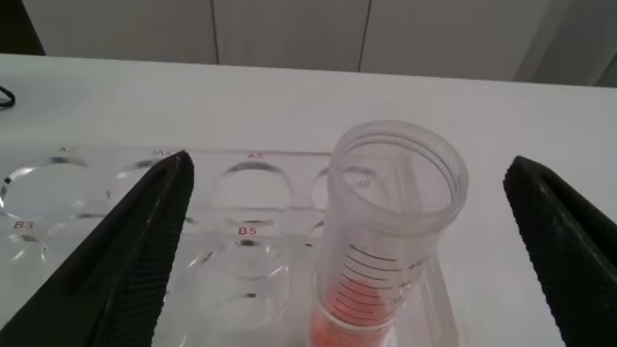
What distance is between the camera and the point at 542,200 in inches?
3.93

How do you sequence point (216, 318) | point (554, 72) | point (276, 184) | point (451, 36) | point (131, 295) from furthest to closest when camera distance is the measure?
1. point (554, 72)
2. point (451, 36)
3. point (276, 184)
4. point (216, 318)
5. point (131, 295)

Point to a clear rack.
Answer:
(24, 270)

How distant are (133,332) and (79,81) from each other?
0.278 meters

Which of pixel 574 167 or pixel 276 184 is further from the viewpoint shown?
pixel 574 167

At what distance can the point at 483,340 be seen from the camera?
0.602ft

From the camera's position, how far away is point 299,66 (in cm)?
114.6

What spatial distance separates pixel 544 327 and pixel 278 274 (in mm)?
141

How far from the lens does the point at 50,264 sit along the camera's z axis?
0.129m

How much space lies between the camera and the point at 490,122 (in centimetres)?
29.2

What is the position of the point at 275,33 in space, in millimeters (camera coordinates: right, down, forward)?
(-86, -366, 1081)

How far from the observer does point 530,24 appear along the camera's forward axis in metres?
0.784

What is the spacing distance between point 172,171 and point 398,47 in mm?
998

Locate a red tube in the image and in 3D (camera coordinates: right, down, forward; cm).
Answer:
(388, 253), at (1.8, 1.8, 9.1)

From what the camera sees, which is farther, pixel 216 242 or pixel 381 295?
pixel 216 242

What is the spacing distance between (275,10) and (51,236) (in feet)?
3.280

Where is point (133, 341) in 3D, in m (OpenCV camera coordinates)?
(-0.033, 0.032, 0.077)

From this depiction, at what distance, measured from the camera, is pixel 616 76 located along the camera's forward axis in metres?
1.369

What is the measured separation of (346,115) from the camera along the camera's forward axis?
289mm
